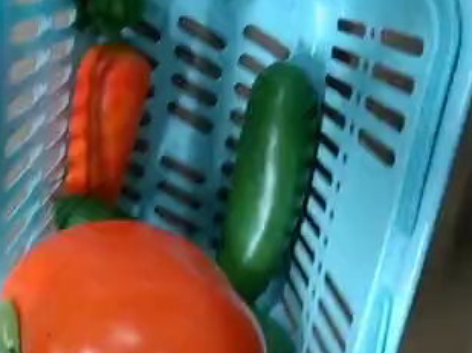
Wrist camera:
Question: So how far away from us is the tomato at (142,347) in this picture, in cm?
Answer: 12.8

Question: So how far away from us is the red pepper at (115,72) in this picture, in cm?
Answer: 33.6

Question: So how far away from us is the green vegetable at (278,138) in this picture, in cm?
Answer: 35.2

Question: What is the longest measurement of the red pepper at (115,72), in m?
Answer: 0.093

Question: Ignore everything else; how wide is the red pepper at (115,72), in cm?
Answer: 3.8

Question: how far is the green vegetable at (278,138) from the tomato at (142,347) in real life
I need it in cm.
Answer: 24.1

